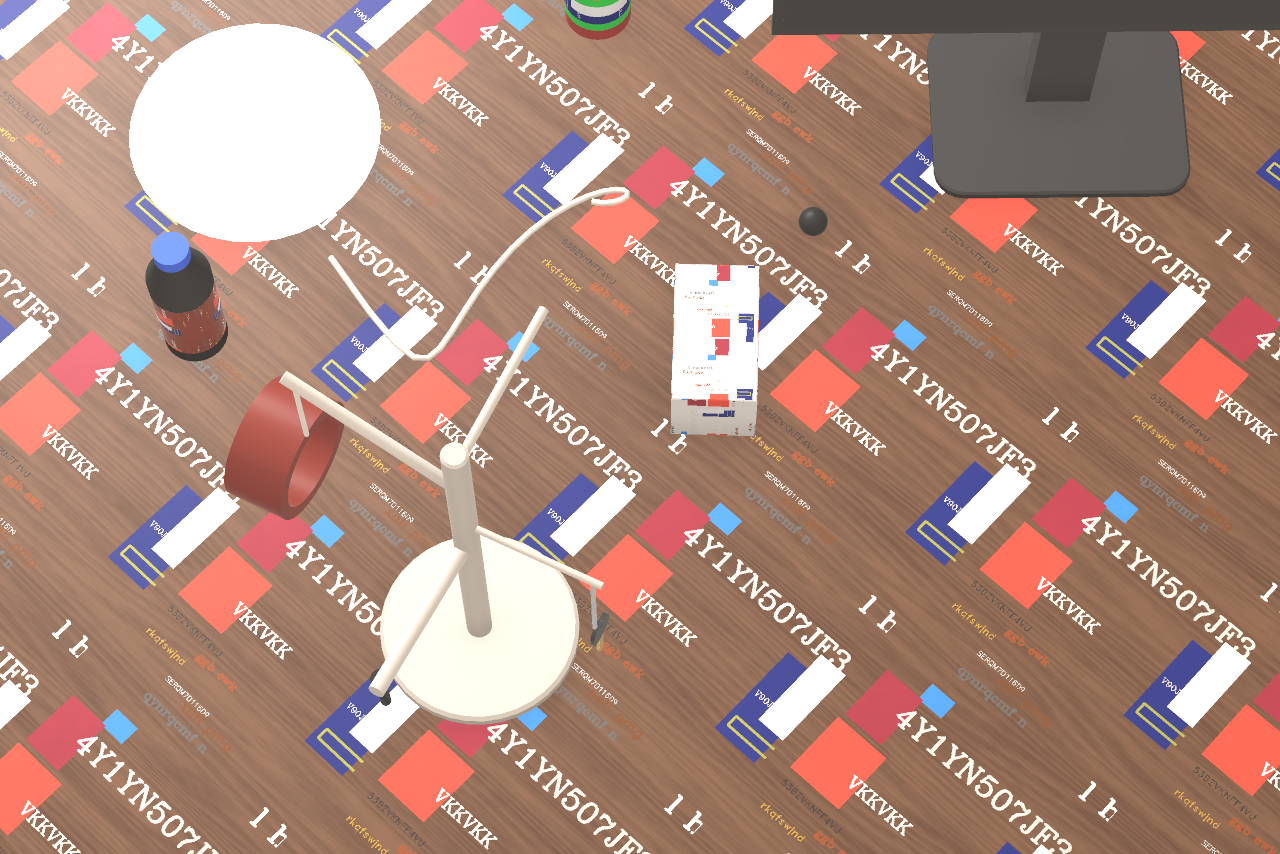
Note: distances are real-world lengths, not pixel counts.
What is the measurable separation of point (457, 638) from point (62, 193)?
1.778 feet

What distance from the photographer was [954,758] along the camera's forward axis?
234.4 centimetres

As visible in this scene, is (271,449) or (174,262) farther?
(174,262)

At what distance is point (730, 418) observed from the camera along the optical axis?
242.9 centimetres

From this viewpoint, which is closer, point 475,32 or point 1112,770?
point 1112,770

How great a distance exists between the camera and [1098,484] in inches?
96.10

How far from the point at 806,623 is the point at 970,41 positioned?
562 mm

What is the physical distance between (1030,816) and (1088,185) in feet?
1.845

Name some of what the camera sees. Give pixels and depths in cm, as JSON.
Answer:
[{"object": "box", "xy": [715, 350], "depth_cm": 241.6}, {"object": "key", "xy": [598, 632], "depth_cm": 225.2}]

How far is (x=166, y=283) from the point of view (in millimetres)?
2382

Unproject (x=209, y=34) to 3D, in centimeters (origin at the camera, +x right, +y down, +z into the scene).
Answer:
(-37.7, -34.3, 260.5)

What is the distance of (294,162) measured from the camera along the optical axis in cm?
256.5

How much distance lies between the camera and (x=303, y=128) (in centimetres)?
257.9

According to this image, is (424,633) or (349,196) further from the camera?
(349,196)

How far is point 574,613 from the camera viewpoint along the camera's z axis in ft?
7.811

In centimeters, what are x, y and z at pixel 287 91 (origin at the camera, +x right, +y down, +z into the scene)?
(-30.7, -29.2, 259.4)

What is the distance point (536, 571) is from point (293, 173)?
0.430 metres

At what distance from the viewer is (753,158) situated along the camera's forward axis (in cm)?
257.0
